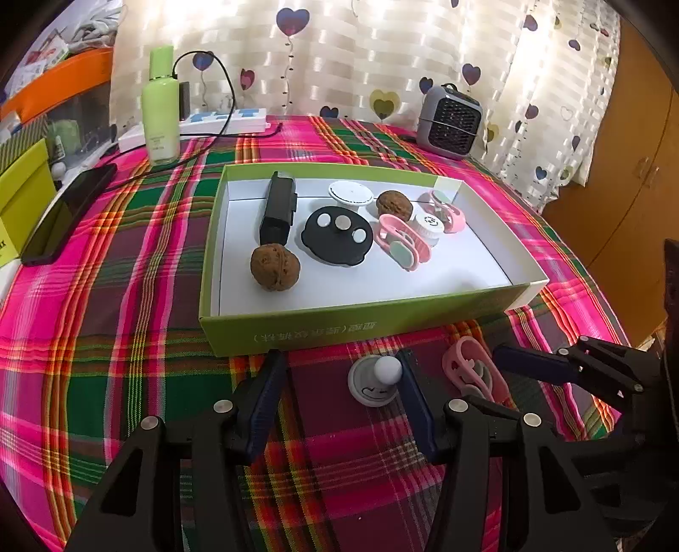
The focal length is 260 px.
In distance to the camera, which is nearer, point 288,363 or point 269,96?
point 288,363

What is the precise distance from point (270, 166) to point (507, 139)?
0.755 metres

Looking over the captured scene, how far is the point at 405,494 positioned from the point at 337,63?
0.621 m

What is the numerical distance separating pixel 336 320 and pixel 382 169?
0.165 m

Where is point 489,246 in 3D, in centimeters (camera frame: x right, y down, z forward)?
(14.8, -4.1, 22.7)

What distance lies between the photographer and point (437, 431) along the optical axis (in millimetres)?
68

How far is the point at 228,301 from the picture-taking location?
14.1cm

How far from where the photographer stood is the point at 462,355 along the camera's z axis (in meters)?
0.133

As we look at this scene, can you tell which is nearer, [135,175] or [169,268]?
[169,268]

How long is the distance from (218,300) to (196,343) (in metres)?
0.028

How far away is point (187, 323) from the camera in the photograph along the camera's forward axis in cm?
12.7

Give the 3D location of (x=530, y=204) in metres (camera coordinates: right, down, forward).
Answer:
(0.717, -0.316, 0.752)

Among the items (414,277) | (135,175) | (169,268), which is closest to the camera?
(169,268)

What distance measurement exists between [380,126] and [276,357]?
535mm

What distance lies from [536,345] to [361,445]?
0.162m

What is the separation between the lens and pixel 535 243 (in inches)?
10.98

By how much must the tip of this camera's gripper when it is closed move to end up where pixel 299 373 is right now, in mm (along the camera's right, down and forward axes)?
(-20, 7, -6)

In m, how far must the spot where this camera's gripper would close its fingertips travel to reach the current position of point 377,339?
0.027

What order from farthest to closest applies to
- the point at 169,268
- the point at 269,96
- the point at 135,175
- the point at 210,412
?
the point at 269,96, the point at 135,175, the point at 169,268, the point at 210,412

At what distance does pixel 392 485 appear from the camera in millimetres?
94

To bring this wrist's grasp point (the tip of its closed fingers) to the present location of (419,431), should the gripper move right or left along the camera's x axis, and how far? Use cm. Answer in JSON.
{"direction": "right", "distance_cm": 2.7}

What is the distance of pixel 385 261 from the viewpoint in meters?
0.187

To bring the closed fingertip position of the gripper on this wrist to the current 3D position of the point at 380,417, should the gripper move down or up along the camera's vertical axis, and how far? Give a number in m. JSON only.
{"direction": "down", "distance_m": 0.029}

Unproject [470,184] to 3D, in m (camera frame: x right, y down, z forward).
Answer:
(0.206, -0.163, 0.350)

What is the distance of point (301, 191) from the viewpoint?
215 mm

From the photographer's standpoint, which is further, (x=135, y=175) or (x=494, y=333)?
(x=135, y=175)

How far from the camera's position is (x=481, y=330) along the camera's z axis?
0.533 ft
